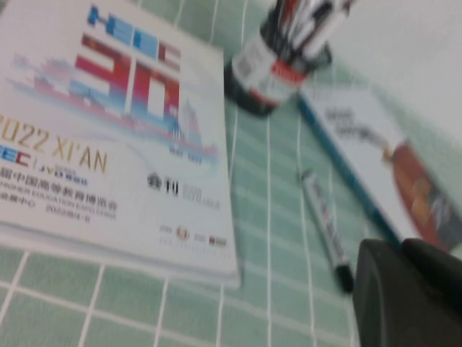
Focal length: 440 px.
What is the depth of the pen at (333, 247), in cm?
50.5
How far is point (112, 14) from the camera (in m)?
0.438
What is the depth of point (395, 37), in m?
0.743
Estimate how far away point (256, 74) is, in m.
0.484
